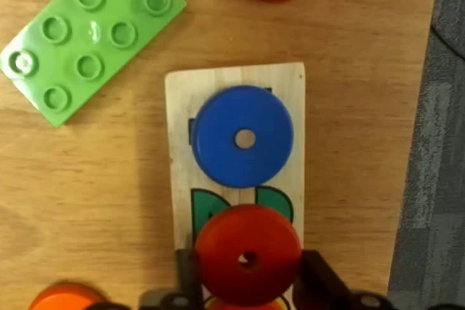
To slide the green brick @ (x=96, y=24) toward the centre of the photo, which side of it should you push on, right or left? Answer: left
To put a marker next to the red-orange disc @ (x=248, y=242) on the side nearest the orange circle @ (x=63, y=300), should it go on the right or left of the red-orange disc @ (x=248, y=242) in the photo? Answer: left
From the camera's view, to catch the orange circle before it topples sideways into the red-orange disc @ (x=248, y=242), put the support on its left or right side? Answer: right
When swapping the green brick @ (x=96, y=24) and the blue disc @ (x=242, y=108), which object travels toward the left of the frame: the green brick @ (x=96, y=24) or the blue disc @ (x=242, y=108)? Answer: the blue disc
